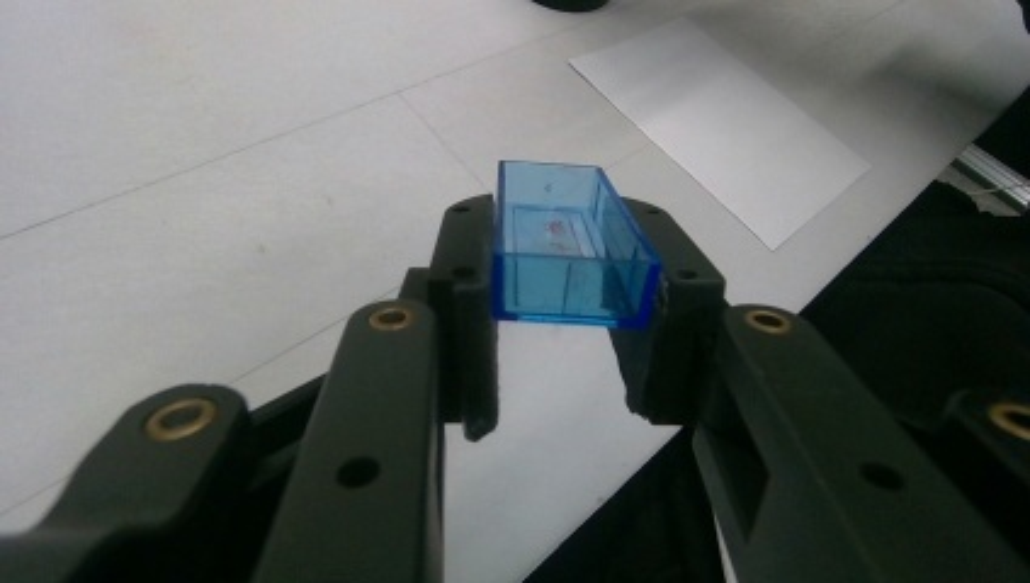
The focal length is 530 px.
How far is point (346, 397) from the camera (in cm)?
6.4
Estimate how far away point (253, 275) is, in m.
0.195
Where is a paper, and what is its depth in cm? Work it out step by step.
Location: (734, 132)
Endpoints: (634, 37), (820, 207)
Span in the image = √((820 − 634)² + (207 − 37)²) = 252 px
Real span ≈ 14.6 cm
Distance from the camera = focal length × real span / span in the image = 530 × 14.6 / 252 = 30.7 cm
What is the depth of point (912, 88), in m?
0.350
